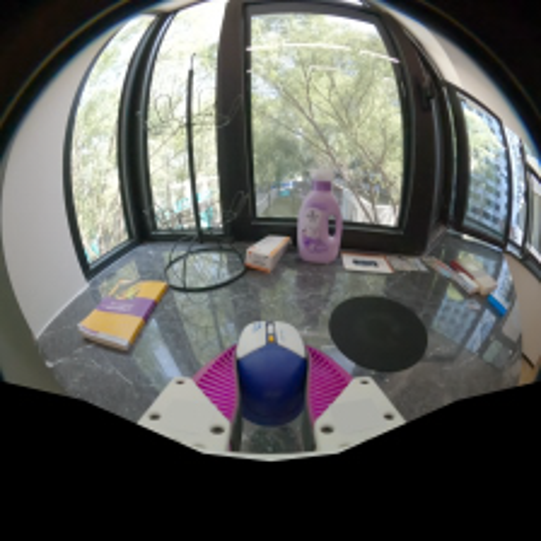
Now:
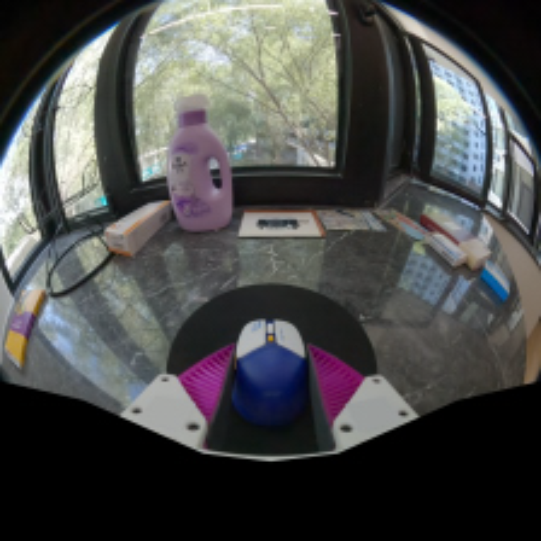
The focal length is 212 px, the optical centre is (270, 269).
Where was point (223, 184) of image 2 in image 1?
[336, 233]
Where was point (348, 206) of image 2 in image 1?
[405, 254]
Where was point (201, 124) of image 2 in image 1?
[329, 191]
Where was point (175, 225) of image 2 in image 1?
[294, 255]
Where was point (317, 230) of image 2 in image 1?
[389, 269]
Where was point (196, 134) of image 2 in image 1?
[326, 197]
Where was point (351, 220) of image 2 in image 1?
[407, 264]
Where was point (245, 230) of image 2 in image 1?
[346, 265]
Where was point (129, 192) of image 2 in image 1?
[250, 223]
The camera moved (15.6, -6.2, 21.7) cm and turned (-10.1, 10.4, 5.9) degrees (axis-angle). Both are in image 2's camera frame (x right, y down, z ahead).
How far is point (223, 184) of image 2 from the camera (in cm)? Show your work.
Match in image 1: (336, 233)
Lens distortion: too large to triangulate
Depth ≈ 36.8 cm
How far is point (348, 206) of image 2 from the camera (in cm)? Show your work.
Match in image 1: (405, 254)
Lens distortion: too large to triangulate
Depth ≈ 49.7 cm
